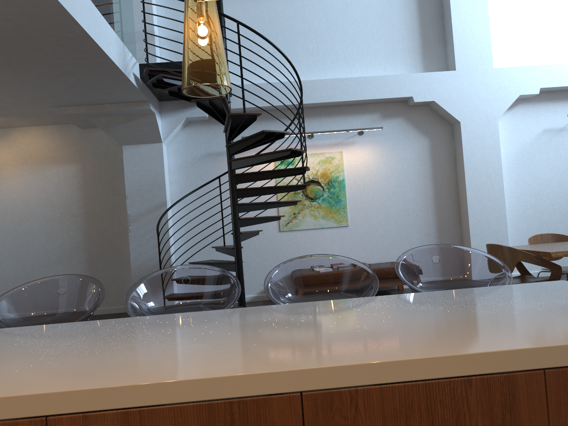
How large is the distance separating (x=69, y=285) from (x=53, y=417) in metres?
1.49

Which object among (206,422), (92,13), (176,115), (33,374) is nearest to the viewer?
(206,422)

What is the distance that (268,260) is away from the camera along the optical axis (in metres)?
7.76

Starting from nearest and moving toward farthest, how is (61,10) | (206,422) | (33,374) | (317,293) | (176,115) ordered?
(206,422), (33,374), (317,293), (61,10), (176,115)

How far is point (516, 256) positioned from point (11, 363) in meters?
4.29

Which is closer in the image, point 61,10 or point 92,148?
point 61,10

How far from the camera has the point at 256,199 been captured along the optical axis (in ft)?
25.5

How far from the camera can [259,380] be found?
1096 millimetres

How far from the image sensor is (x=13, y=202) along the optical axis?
7.61 m

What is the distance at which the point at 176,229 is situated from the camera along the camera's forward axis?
7.71 m

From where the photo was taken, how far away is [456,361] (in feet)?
3.66

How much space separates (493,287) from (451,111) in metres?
6.21

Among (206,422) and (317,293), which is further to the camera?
(317,293)

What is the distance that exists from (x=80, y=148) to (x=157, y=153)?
4.22 ft

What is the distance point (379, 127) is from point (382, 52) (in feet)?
4.24

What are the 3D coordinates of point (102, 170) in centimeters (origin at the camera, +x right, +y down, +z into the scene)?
(-284, -67, 768)

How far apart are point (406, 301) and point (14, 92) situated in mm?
5719

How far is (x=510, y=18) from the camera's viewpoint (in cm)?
804

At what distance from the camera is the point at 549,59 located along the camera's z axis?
8.05 meters

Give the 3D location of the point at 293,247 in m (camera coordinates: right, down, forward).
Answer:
(0.14, 0.54, 7.78)

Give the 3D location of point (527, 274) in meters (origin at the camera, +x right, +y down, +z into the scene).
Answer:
(2.49, 0.63, 5.02)

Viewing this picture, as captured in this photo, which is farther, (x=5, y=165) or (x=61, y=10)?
(x=5, y=165)

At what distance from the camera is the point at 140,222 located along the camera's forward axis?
24.2ft
